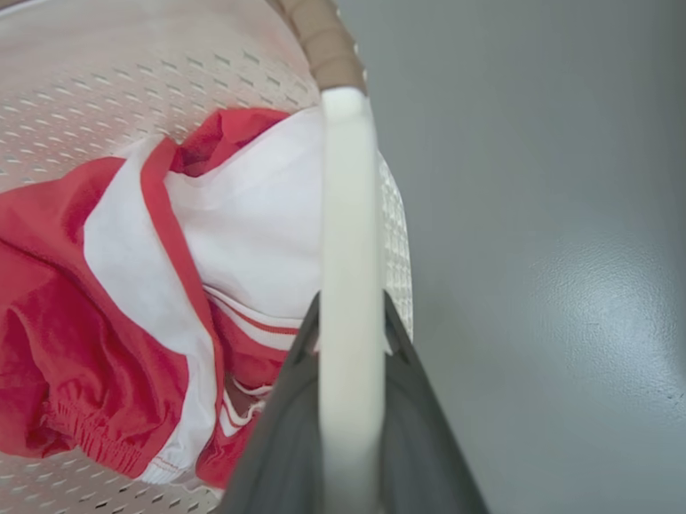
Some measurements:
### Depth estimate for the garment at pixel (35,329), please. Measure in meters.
0.181

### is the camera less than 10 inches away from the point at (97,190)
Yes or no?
Yes.

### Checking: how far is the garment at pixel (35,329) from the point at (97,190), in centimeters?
6.6

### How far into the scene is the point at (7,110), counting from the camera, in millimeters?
185

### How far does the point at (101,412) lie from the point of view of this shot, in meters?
0.189

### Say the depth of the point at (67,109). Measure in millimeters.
186

